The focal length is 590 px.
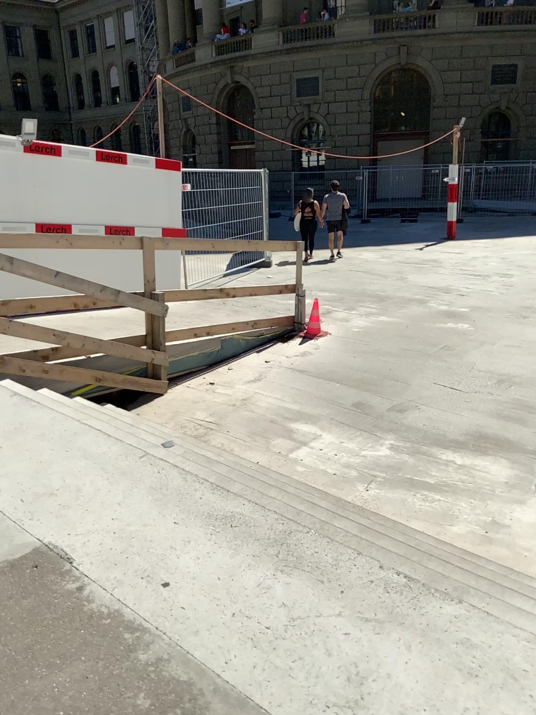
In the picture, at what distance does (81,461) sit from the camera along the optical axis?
2.88 m

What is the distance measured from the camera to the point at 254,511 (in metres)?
2.40

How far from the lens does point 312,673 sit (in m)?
1.65

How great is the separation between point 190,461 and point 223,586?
3.30 feet

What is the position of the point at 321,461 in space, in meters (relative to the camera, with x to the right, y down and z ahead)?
(0.41, 0.84, 4.73)

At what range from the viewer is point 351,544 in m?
2.57

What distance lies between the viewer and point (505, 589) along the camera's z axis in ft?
7.13

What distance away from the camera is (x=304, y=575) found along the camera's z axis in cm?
202

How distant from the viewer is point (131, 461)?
9.36 ft

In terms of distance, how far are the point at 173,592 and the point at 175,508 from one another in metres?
0.49

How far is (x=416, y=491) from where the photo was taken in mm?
4113

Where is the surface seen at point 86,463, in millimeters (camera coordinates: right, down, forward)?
(-874, 518, 2844)

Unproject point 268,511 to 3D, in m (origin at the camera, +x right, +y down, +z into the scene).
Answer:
(0.00, 0.63, 2.42)

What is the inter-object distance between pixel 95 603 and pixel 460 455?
331 cm

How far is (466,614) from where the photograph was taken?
6.00 ft

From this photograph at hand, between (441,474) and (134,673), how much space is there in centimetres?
310

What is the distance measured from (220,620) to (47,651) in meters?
0.52
